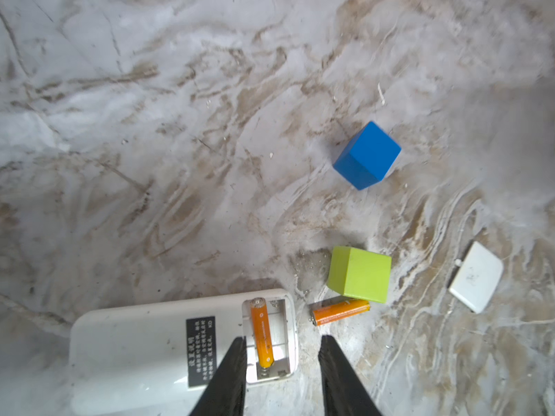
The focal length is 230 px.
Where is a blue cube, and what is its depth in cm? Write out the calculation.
Pixel: (367, 158)
Endpoints: (350, 141), (385, 174)
Span in pixels = sqrt((385 - 350)^2 + (174 - 141)^2) = 48 px
Actual span ≈ 3.2 cm
Distance from the camera = focal length * actual span / span in pixels = 230 * 3.2 / 48 = 15.3 cm
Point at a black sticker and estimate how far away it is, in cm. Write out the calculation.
Pixel: (201, 327)
Endpoints: (187, 352), (215, 351)
Span in pixels = sqrt((215 - 187)^2 + (352 - 351)^2) = 28 px
Actual span ≈ 1.7 cm
Distance from the camera = focal length * actual span / span in pixels = 230 * 1.7 / 28 = 14.0 cm
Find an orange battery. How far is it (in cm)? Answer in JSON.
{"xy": [258, 304], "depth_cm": 15.0}
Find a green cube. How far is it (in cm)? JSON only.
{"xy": [360, 269], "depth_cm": 15.3}
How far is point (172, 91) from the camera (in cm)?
17.3
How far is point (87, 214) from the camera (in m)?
0.156
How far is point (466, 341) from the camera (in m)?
0.193
